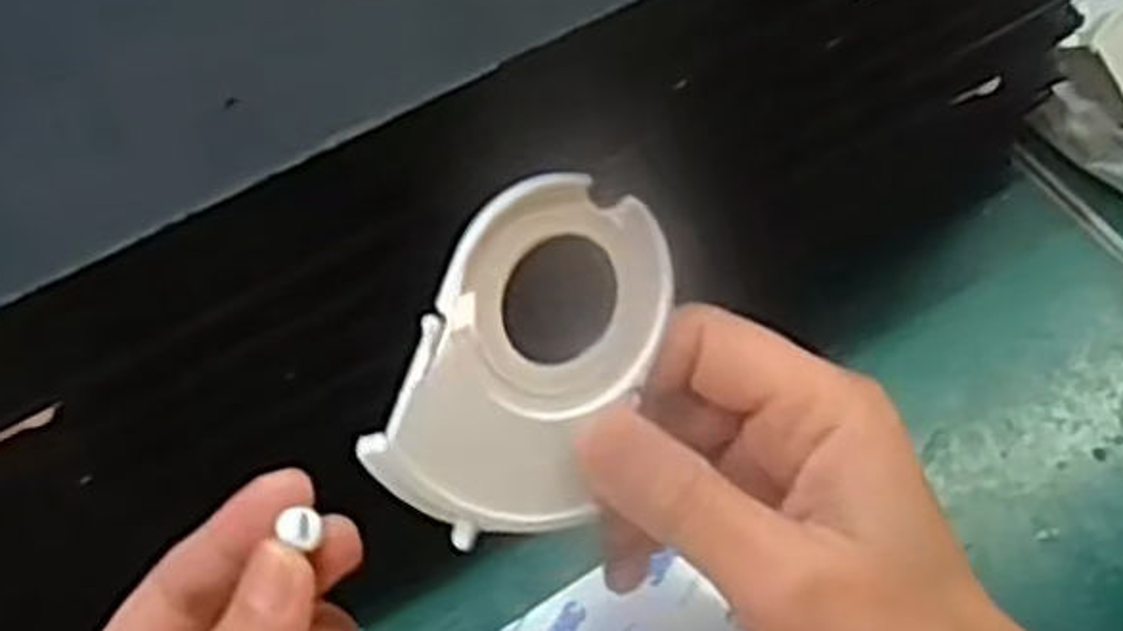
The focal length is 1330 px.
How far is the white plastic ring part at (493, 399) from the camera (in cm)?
29.1
